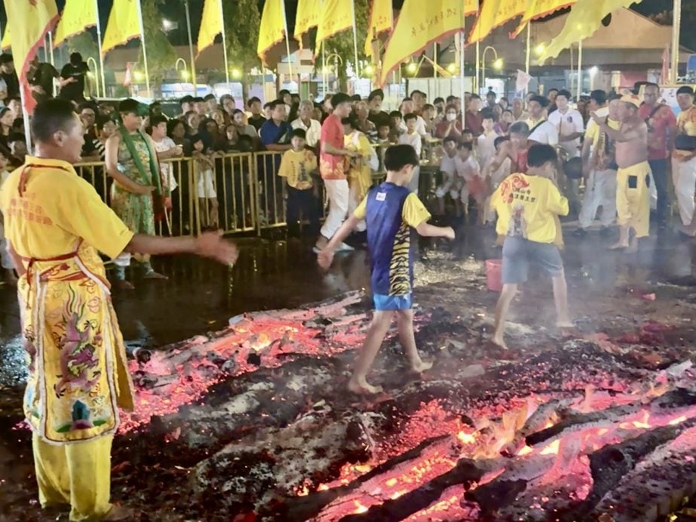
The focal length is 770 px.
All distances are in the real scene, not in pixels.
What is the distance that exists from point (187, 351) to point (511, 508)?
3.31m

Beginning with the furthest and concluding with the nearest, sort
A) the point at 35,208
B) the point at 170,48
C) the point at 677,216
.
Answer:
1. the point at 170,48
2. the point at 677,216
3. the point at 35,208

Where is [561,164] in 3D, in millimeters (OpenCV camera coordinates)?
(3464, -1564, 12468)

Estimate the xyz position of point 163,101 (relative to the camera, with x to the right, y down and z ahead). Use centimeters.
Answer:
(-434, -374, 1795)

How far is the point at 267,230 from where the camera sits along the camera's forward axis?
12471 millimetres

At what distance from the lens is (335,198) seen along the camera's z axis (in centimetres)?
1064

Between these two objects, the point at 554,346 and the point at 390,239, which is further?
the point at 554,346

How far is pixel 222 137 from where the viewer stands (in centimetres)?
1196

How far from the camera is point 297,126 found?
40.5 ft

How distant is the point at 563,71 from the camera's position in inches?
1271

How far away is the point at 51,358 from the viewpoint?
3604 mm

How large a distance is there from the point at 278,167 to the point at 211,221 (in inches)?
61.8

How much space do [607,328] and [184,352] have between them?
3.84 meters

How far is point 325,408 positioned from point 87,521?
1.89 metres

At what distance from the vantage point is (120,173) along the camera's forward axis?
8.26m

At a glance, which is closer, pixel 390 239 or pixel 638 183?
pixel 390 239

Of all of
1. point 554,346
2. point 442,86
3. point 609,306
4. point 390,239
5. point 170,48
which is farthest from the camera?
point 170,48

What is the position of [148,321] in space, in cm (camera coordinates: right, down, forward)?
(-198, 60, 761)

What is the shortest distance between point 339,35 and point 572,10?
58.6 ft

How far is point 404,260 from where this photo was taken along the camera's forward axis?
5.53 metres

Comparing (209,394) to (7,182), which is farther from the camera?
(209,394)

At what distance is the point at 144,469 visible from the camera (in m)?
4.51

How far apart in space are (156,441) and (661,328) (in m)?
4.72
